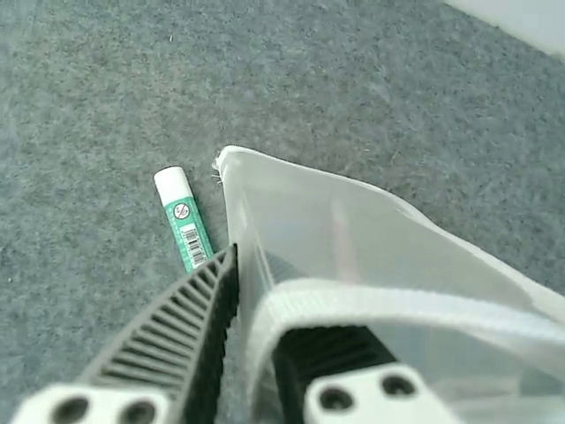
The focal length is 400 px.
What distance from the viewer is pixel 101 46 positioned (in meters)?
0.33

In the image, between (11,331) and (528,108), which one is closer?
(11,331)

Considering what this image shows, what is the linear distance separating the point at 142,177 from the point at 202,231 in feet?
0.20

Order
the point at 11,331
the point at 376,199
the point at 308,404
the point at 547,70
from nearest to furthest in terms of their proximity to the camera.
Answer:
the point at 308,404, the point at 11,331, the point at 376,199, the point at 547,70

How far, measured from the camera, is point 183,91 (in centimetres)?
32.7

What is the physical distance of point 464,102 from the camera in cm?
39.3

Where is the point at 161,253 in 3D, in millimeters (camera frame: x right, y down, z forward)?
(-84, 26, 276)

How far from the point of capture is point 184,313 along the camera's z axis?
0.10m

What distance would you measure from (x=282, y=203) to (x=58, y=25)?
9.32 inches

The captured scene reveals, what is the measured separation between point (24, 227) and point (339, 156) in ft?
0.78

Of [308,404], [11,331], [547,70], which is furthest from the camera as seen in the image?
[547,70]

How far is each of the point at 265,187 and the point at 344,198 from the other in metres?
0.07

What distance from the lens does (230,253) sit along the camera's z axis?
140 millimetres

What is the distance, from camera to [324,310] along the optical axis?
0.308 feet

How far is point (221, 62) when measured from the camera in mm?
346

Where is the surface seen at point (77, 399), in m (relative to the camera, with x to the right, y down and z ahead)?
(-0.037, 0.033, 0.072)

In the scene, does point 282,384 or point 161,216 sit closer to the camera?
point 282,384

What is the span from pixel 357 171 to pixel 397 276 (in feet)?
0.33

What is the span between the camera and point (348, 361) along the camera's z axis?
0.09 m

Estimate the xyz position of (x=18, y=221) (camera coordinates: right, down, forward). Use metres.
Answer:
(-0.176, 0.004, 0.265)

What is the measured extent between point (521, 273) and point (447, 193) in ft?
0.29

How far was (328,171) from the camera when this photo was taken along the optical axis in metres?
0.33

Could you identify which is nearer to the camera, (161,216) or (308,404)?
(308,404)
